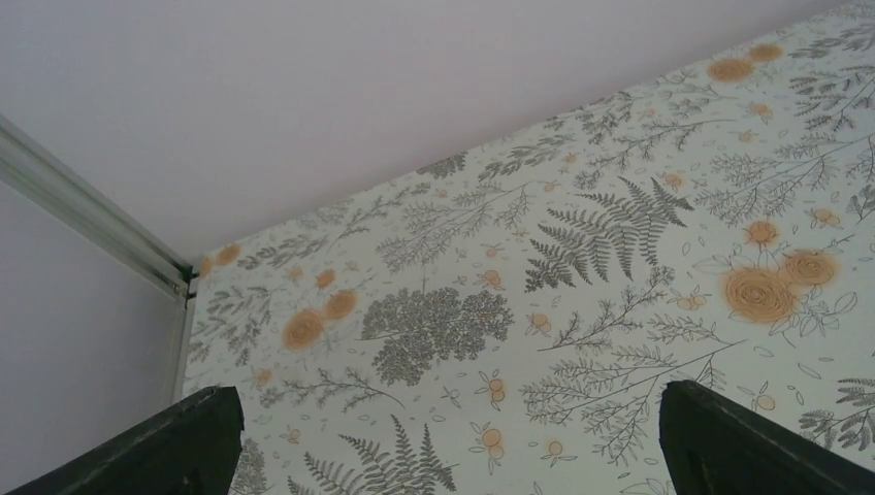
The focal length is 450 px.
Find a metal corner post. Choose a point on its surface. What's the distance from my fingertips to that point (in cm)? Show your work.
Where the fingertips would meet: pixel (447, 407), depth ≈ 9.5 cm
Metal corner post: pixel (83, 211), depth ≈ 42.6 cm
Ahead = object depth − fingertip depth = 42.6 − 9.5 = 33.1 cm
Right of the fingertips ≈ -34.5 cm
Down from the fingertips ≈ -6.8 cm
Distance = √(ahead² + right² + down²) = √(33.1² + (-34.5)² + (-6.8)²) = 48.3 cm
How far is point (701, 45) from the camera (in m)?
0.47
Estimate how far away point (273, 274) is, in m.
0.46
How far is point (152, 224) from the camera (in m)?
0.48
